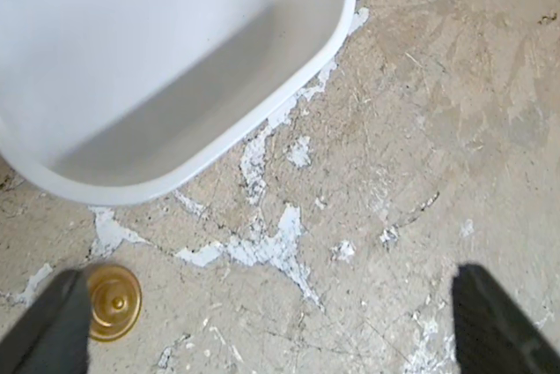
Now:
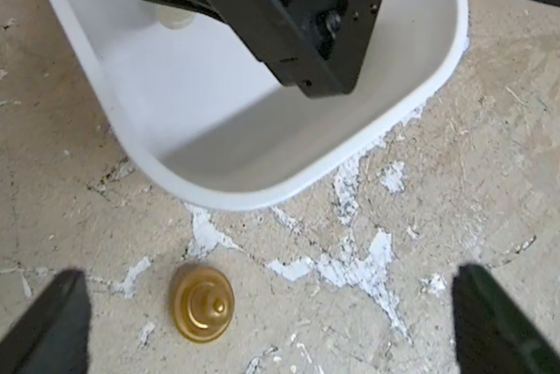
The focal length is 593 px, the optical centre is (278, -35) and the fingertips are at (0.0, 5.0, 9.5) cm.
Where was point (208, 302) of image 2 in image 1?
[108, 299]
